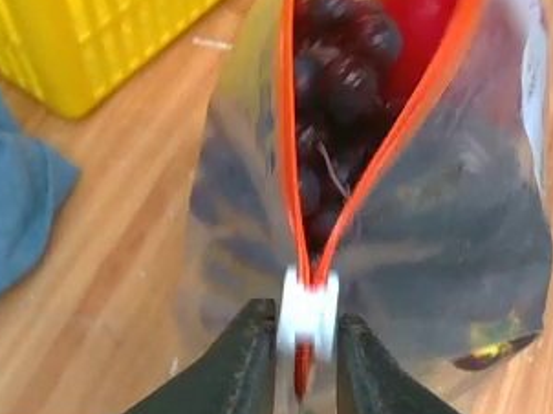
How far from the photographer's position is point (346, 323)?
12.9 centimetres

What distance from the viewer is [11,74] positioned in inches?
16.42

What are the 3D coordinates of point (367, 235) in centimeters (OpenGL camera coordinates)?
(1.9, -0.6, -15.2)

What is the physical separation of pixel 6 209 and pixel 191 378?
28.5 centimetres

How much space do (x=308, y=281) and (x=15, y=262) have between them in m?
0.26

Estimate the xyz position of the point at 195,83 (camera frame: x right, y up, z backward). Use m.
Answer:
(-0.050, 0.077, -0.451)

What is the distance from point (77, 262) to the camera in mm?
380

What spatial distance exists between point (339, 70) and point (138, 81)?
27.5cm

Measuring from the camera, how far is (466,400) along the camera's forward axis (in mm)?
346

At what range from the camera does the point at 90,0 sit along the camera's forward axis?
35.9cm

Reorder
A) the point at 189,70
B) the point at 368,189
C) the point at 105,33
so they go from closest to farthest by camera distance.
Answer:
1. the point at 368,189
2. the point at 105,33
3. the point at 189,70

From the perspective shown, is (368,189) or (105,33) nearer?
(368,189)

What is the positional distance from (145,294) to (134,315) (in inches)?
0.52

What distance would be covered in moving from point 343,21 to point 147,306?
0.21 metres

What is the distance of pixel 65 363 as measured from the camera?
1.149 ft

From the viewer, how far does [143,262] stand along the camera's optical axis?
0.38 meters

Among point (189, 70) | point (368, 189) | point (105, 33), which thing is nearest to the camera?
point (368, 189)

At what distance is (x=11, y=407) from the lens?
0.34m

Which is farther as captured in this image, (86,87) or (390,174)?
(86,87)

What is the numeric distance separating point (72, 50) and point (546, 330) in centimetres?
28.7

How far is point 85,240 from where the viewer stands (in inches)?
15.24

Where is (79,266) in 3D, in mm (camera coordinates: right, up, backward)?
(-103, -31, -379)
